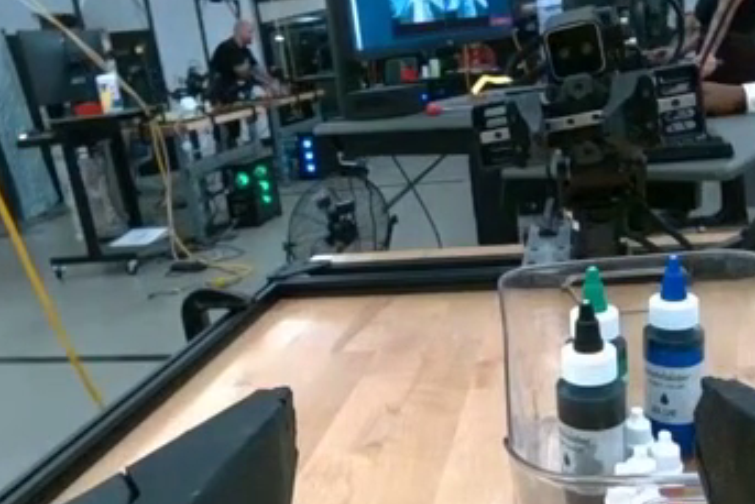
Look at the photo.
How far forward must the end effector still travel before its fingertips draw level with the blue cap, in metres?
0.263
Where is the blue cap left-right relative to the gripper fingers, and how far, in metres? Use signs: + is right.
0.124
